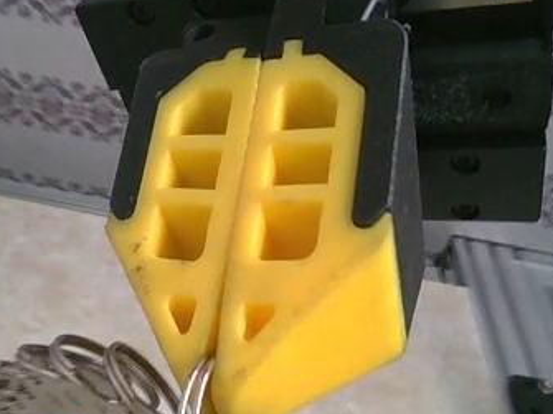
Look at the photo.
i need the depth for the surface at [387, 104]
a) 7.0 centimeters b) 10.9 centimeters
b
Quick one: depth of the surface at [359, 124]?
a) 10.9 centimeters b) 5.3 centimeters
a
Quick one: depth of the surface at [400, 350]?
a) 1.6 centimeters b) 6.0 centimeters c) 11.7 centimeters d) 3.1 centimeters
c
